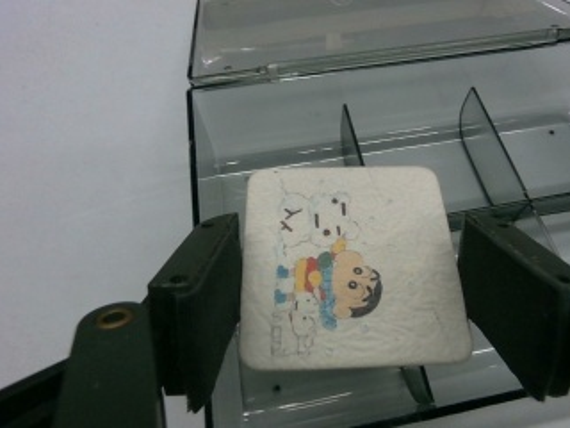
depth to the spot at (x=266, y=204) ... 101 millimeters
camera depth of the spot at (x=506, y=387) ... 135 millimeters
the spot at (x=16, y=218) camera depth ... 179 millimeters
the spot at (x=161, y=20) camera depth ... 237 millimeters
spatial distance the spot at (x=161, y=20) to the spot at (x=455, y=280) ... 229 millimeters
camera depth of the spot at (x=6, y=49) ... 231 millimeters
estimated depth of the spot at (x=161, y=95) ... 210 millimeters
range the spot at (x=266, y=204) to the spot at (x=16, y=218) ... 137 millimeters
